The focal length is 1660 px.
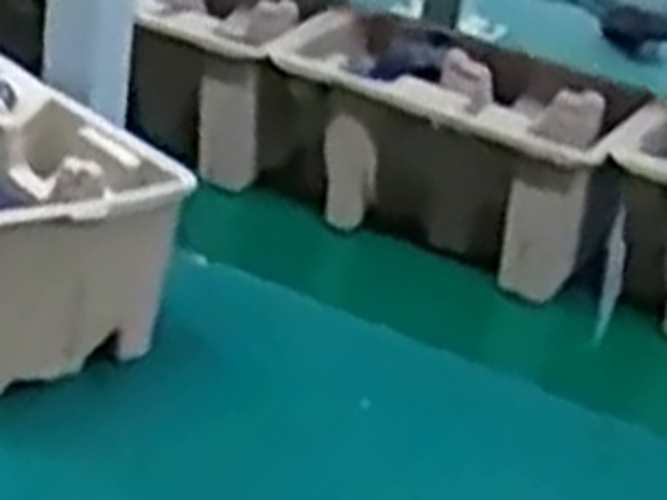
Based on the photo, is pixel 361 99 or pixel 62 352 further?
pixel 361 99

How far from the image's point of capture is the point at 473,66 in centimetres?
110.6

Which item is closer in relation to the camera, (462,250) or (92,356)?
(92,356)

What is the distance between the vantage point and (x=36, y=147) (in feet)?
3.027

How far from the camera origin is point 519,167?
1.058 m

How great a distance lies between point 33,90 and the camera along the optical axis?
95.6cm

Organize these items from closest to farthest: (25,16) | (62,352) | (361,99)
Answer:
1. (62,352)
2. (361,99)
3. (25,16)

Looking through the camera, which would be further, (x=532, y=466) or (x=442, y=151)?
(x=442, y=151)

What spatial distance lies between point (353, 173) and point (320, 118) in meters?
0.041

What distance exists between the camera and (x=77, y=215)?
833 mm

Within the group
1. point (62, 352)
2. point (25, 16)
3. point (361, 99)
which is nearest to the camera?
point (62, 352)

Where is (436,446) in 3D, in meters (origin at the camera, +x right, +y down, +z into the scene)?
(0.058, 0.111, 0.943)

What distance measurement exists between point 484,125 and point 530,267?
0.095 metres

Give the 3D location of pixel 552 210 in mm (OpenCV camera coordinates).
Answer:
(132, -24, 1021)

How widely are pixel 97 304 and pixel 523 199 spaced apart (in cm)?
29.4

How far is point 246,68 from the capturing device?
1.092 meters

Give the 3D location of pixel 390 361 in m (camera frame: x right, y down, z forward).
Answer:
(0.033, 0.064, 0.961)

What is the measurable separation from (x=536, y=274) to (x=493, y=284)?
2.8 cm

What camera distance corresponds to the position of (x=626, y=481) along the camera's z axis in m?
0.933

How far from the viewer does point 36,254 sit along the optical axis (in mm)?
804

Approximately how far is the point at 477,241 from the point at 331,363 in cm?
14.4

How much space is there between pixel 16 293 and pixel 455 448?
0.916 ft

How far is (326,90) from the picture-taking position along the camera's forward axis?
41.63 inches
